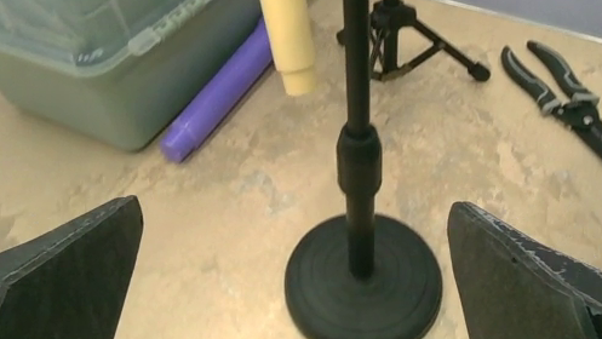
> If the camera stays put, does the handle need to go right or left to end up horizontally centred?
left
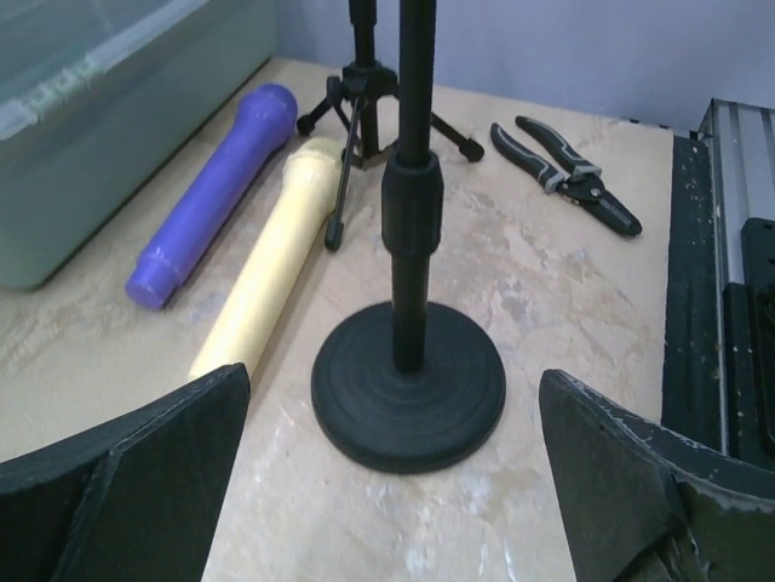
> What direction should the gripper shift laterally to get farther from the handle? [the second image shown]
left
